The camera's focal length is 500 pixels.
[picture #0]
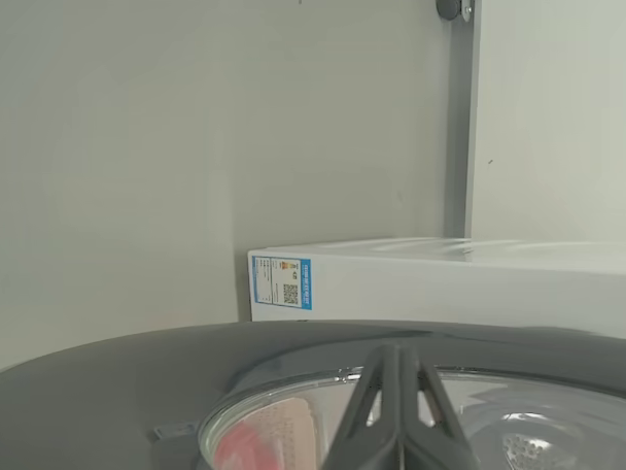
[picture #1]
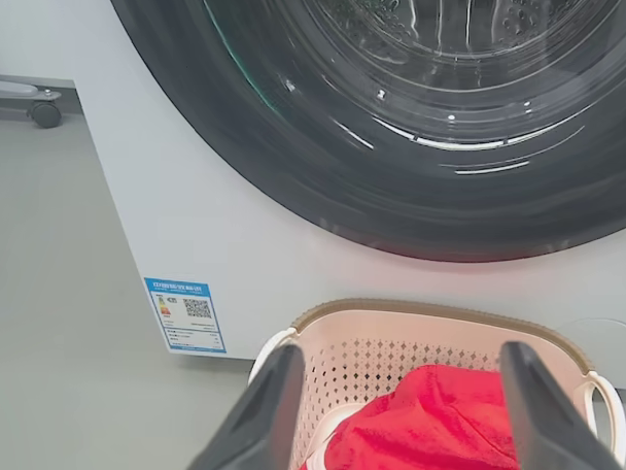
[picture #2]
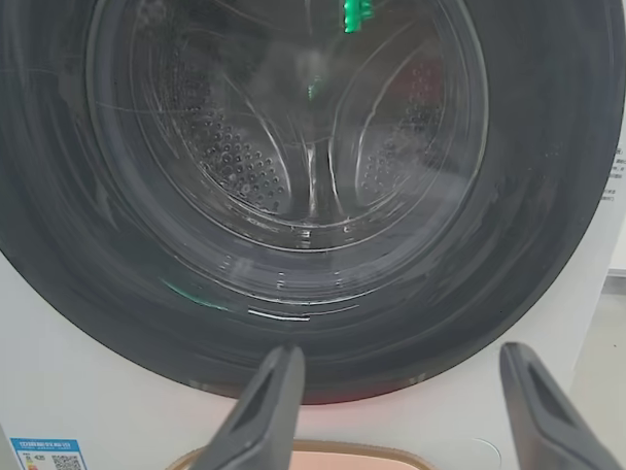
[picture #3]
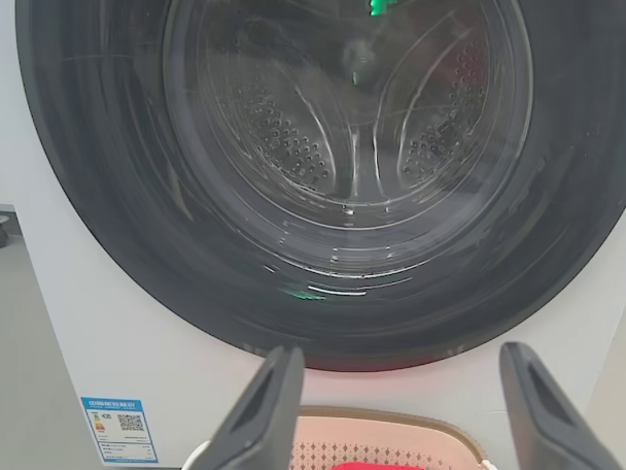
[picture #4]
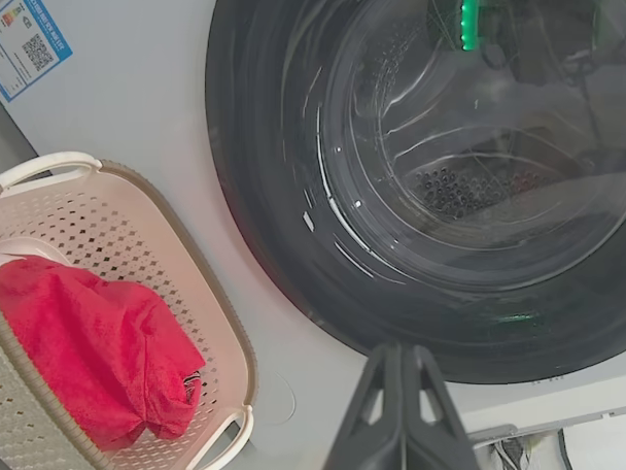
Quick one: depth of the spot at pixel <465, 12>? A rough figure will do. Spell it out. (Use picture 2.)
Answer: Three hundred ten millimetres.
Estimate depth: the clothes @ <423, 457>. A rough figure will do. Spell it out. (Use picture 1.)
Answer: Three hundred sixty-two millimetres.
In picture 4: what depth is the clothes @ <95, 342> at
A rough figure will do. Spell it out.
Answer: Three hundred forty-nine millimetres.
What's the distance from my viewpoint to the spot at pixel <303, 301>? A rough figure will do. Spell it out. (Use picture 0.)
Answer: Six hundred twenty-eight millimetres.
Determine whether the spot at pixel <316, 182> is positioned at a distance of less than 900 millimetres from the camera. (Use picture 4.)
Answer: Yes.
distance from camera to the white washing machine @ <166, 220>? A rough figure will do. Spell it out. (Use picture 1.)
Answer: Four hundred thirty-one millimetres.
